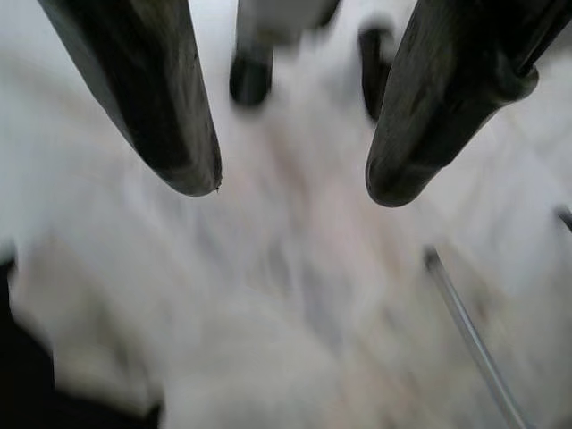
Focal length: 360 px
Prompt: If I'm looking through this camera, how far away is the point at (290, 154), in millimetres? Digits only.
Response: 633

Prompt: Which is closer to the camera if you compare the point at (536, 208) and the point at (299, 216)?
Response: point at (299, 216)

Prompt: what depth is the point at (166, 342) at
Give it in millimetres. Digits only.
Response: 694

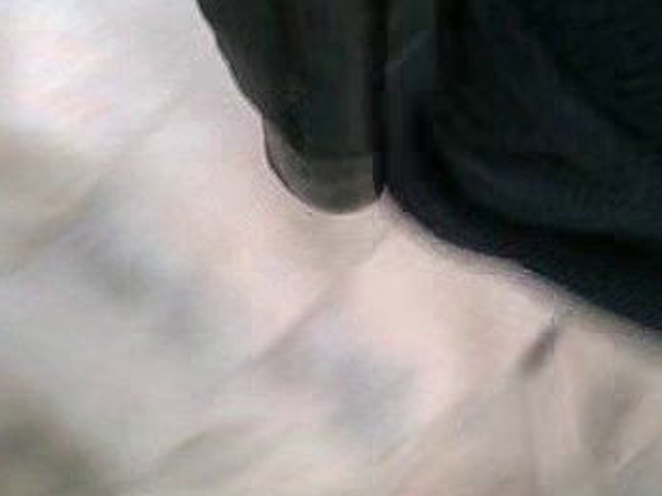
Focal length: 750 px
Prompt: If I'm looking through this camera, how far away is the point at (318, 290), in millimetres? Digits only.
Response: 856

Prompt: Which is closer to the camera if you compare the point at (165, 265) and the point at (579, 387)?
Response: point at (165, 265)

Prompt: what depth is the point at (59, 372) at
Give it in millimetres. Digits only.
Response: 867

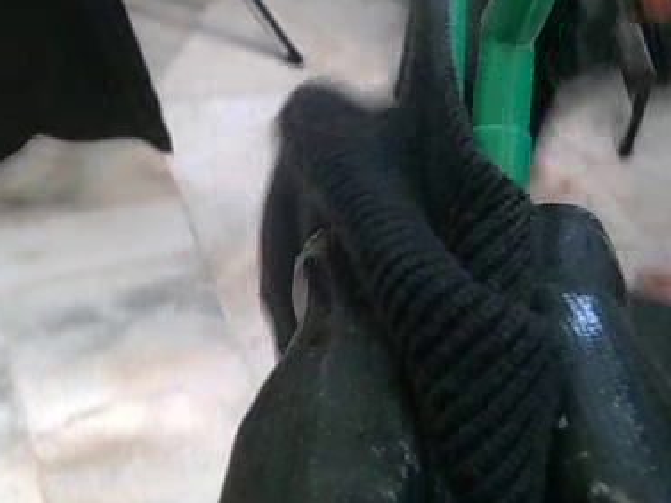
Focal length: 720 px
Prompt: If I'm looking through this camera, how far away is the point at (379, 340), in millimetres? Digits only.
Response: 64

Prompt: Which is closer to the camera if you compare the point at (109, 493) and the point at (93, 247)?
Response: point at (109, 493)

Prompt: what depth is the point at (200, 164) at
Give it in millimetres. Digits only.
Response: 1149

